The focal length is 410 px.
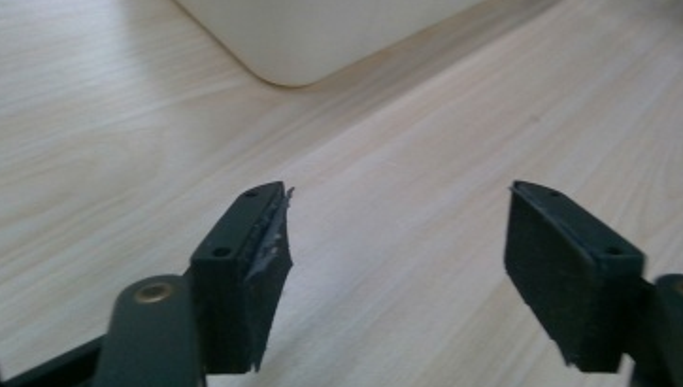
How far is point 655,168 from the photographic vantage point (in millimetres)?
229

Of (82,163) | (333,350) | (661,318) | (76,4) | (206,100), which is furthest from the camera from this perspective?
(76,4)

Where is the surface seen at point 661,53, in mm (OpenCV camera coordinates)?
(251, -110, 306)

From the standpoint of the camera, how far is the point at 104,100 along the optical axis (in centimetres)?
18.9

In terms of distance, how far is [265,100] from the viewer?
205 millimetres

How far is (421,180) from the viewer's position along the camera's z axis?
195 mm

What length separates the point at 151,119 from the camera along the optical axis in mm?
187

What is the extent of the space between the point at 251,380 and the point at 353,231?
0.068m

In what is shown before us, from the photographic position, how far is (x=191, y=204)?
168 millimetres

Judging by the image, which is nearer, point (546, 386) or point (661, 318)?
point (661, 318)

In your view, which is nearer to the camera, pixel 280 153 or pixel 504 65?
pixel 280 153

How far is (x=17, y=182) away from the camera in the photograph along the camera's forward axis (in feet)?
0.528

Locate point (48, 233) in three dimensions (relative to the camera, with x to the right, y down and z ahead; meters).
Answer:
(-0.106, 0.014, 0.152)

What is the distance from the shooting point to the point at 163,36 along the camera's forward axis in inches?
8.59

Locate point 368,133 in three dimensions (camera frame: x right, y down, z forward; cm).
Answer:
(1.4, -3.0, 20.6)

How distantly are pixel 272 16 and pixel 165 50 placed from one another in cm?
7.4

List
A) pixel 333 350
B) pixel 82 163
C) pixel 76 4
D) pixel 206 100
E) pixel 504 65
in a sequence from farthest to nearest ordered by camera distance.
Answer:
1. pixel 504 65
2. pixel 76 4
3. pixel 206 100
4. pixel 82 163
5. pixel 333 350

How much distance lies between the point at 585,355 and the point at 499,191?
5.31 inches

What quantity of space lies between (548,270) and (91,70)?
0.693 feet

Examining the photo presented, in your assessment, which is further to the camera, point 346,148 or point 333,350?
point 346,148

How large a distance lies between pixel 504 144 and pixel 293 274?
136 mm

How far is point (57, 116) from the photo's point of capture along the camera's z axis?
0.180 meters

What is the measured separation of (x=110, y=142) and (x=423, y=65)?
6.75 inches
